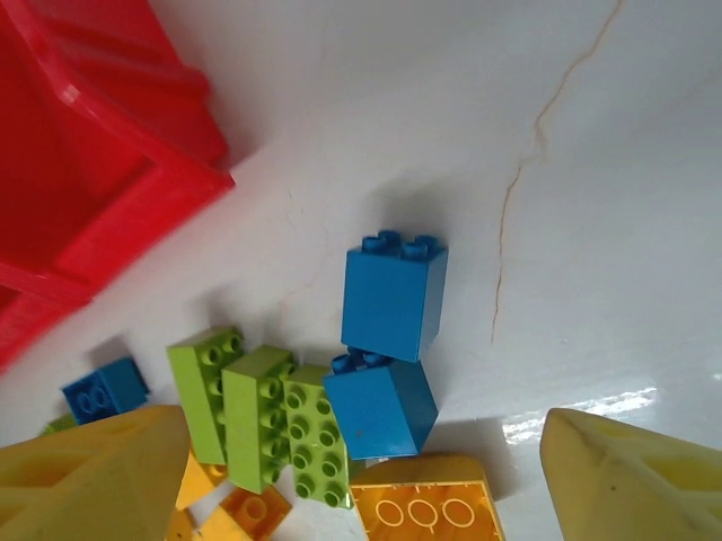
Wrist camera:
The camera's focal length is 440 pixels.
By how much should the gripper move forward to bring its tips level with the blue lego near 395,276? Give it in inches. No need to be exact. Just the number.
3
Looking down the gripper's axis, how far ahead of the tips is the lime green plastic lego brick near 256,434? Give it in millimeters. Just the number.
82
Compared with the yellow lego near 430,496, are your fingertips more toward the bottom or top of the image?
top
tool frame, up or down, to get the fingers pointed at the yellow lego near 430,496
down
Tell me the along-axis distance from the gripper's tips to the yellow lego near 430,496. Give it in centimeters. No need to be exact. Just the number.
6
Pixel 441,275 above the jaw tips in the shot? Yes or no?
yes
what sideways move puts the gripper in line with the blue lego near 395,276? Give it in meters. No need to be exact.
right 0.01
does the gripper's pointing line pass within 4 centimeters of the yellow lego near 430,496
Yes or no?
no
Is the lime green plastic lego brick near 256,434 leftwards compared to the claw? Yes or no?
yes
